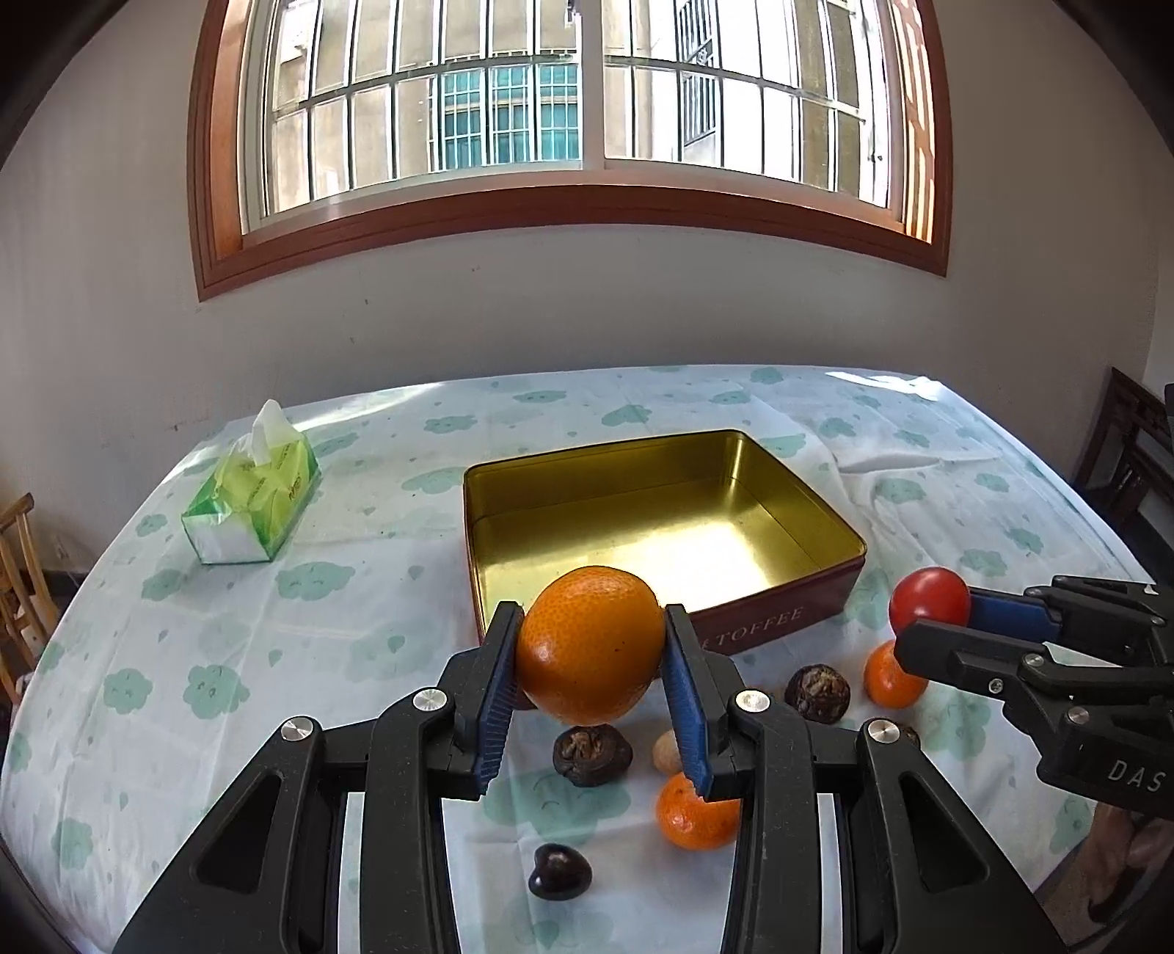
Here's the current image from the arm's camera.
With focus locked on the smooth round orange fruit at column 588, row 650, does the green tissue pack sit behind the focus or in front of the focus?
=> Behind the focus
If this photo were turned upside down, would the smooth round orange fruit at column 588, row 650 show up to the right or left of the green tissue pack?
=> Left
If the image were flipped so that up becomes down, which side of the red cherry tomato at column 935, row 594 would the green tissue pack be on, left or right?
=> Left
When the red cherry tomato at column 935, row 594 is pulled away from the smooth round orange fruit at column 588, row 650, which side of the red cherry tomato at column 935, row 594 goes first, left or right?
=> Right
